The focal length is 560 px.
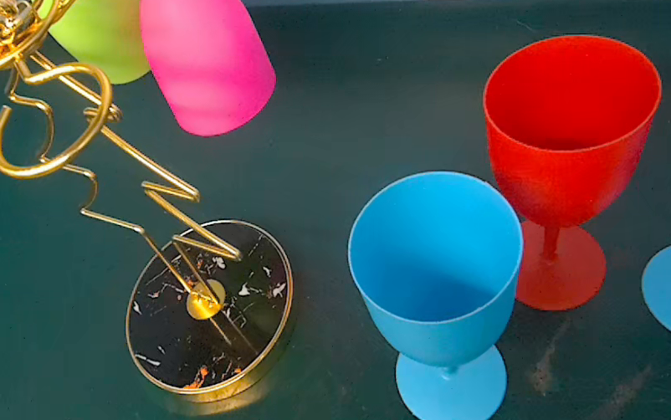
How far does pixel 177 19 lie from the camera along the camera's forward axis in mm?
359

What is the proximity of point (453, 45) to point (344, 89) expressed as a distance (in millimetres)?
118

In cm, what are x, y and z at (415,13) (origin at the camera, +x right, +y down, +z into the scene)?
(8.2, -20.5, 65.5)

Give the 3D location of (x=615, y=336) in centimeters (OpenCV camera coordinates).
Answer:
(18.6, 8.1, 41.8)

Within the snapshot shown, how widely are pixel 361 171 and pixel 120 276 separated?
257 millimetres

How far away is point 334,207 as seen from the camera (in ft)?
1.741

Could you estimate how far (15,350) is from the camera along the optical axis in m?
0.519

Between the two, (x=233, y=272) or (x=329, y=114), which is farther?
(x=329, y=114)

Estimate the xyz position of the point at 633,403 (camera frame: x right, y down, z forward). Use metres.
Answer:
(0.185, 0.116, 0.391)

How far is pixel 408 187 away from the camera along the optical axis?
0.320 m

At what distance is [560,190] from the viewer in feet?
1.091

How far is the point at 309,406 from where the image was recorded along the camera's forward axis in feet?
1.413

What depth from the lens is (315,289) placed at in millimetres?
487

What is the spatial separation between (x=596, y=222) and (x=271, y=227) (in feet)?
0.876

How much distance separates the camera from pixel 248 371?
439 mm

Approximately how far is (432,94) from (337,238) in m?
0.175

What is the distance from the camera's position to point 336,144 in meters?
0.575

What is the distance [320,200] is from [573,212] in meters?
0.241

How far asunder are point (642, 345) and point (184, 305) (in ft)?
1.130
